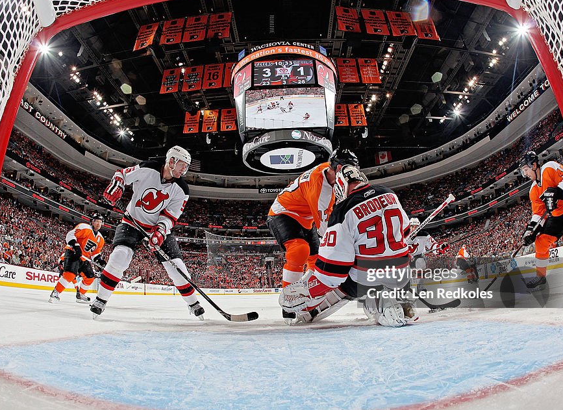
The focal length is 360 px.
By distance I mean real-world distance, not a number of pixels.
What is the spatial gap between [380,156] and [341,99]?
6.59 metres

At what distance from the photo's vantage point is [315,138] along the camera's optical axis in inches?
377

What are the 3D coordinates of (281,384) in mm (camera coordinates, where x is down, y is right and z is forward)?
(499, 1, 1011)

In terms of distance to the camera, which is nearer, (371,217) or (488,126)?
(371,217)

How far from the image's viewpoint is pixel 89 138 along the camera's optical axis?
18.5 metres

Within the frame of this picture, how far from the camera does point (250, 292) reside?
1775cm

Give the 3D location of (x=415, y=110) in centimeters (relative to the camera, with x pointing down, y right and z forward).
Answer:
(-497, 707, 1886)

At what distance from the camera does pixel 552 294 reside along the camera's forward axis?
4.28 meters

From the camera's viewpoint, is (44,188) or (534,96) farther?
(44,188)

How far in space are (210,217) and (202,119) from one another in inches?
391

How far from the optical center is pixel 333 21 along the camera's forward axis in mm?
13252

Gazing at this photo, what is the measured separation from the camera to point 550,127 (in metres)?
14.7

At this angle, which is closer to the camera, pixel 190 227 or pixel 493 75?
pixel 493 75

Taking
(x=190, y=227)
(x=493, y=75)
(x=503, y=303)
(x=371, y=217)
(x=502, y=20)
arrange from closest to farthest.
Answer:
(x=371, y=217), (x=503, y=303), (x=502, y=20), (x=493, y=75), (x=190, y=227)

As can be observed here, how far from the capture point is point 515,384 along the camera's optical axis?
86 centimetres

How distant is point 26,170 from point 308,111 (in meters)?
12.3

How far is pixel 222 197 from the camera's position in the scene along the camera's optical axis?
84.8ft

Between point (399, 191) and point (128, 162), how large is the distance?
56.1 ft

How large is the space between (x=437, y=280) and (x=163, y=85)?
10895 mm

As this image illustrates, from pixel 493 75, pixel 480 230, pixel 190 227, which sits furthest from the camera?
pixel 190 227

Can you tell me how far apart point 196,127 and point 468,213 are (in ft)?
47.8

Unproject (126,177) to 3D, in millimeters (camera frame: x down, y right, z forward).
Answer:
(-243, -1372, 3260)

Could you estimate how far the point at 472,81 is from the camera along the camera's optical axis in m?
15.9
